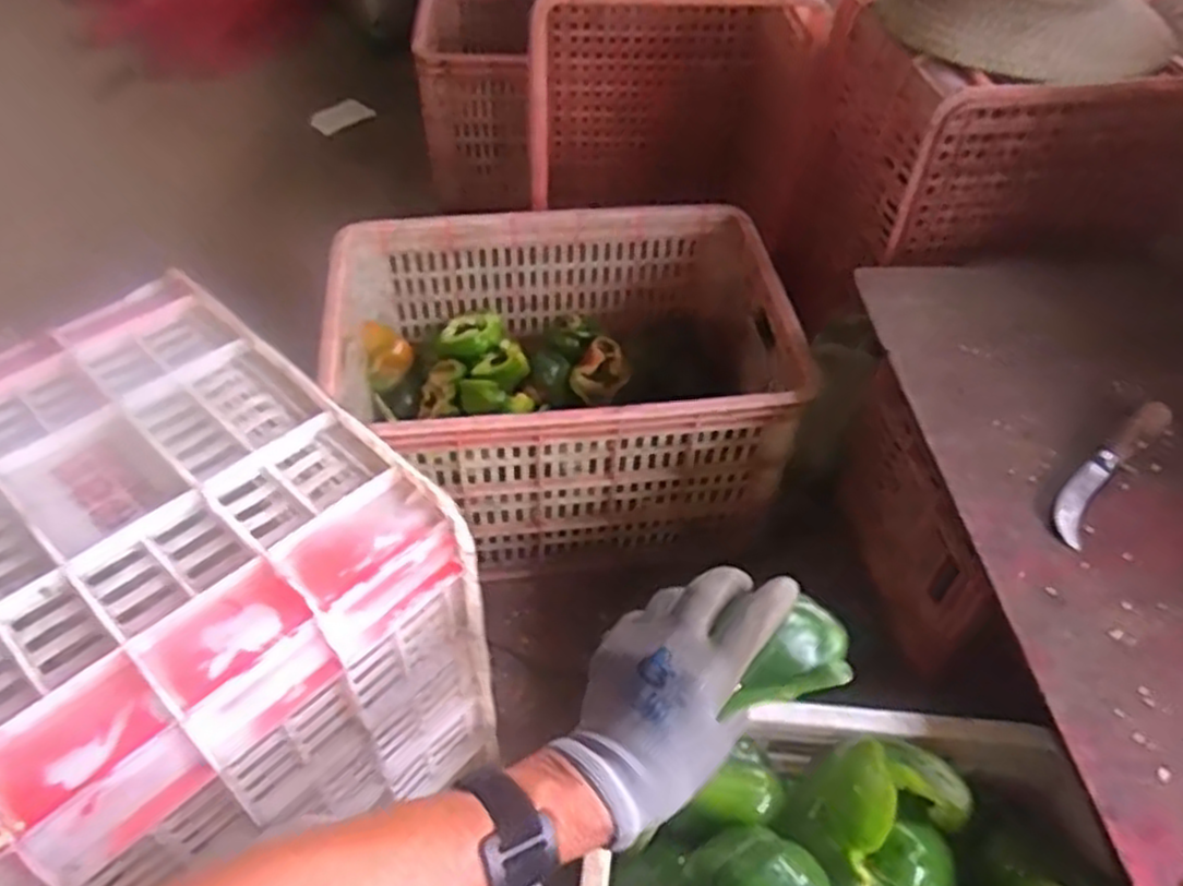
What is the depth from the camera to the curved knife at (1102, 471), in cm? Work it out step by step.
Opposite edges: (1157, 401), (1059, 539)
Physical span parallel to the image plane ~ 14.3 cm
Span in the image = sqrt((1157 - 1059)**2 + (539 - 401)**2) = 169 px
Focal length ~ 850 px
Depth = focal length * physical span / span in the image = 850 * 14.3 / 169 = 71.9 cm
